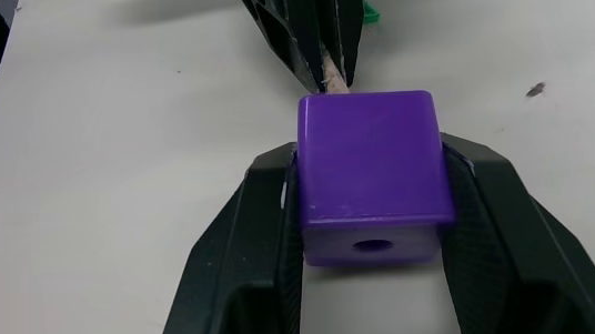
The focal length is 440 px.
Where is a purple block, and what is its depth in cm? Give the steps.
Position in the image: (374, 188)
Endpoints: (300, 182), (445, 174)
Apparent size = √((445 - 300)² + (182 - 174)²) = 145 px
Physical size ≈ 2.7 cm
Depth = focal length × physical size / apparent size = 440 × 2.7 / 145 = 8.2 cm
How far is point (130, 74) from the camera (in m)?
0.14
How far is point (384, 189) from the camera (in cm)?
8.0
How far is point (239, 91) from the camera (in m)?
0.13
